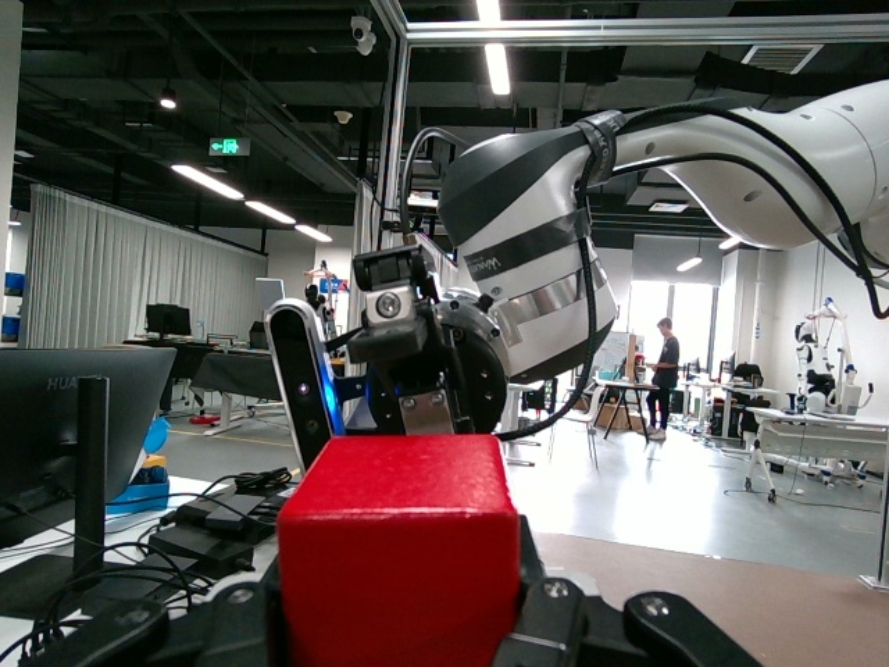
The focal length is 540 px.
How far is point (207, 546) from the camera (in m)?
0.998
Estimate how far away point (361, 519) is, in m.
0.112
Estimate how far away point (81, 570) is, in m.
0.856
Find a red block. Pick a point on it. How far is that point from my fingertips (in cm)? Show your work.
Where the fingertips would meet: at (415, 543), depth ≈ 16.4 cm
Red block: at (399, 524), depth ≈ 11.1 cm
Forward = object depth - fingertip depth = 11.1 - 16.4 = -5.3 cm
Right of the fingertips ≈ 0.0 cm
Down from the fingertips ≈ -2.4 cm
Total distance = sqrt(forward^2 + right^2 + down^2) = sqrt((-5.3)^2 + 0.0^2 + (-2.4)^2) = 5.8 cm
